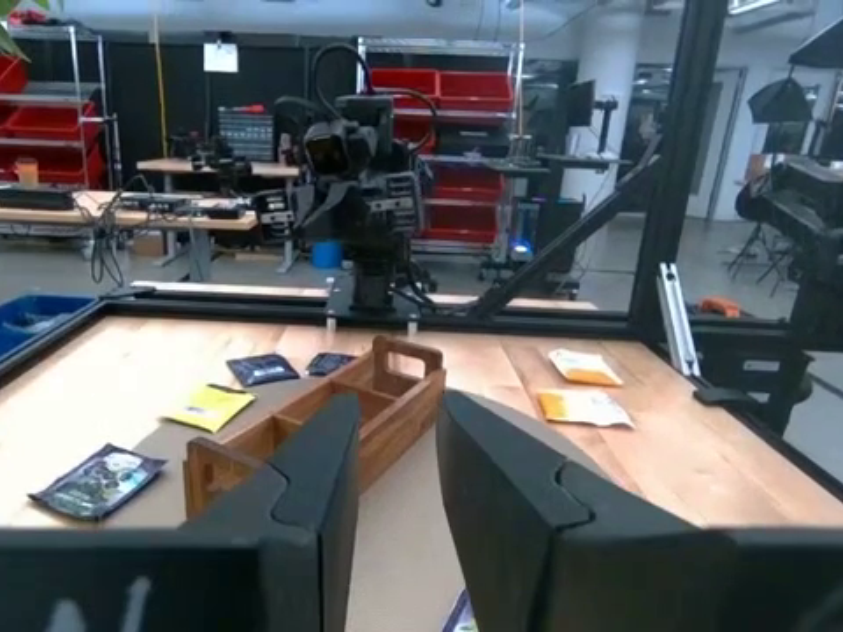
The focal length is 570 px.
- What distance separates the box @ column 394, row 427 from the camera? I need it in cm.
- Its depth is about 45 cm.
